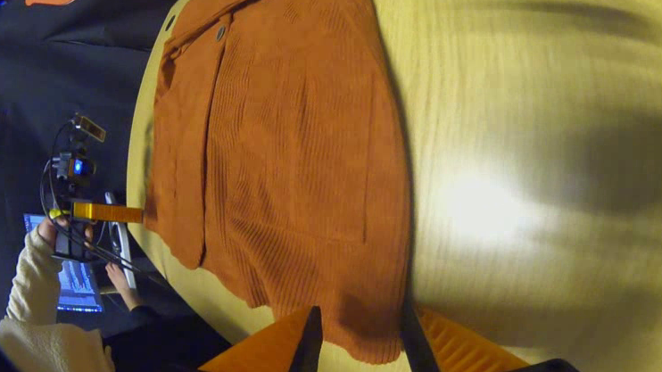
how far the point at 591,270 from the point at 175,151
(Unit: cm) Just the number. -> 43.0
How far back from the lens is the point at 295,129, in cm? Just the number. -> 19.1
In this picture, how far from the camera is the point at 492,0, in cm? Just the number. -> 10.7
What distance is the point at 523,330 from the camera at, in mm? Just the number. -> 100
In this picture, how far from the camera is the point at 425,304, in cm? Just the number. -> 13.6
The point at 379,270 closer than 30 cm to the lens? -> yes
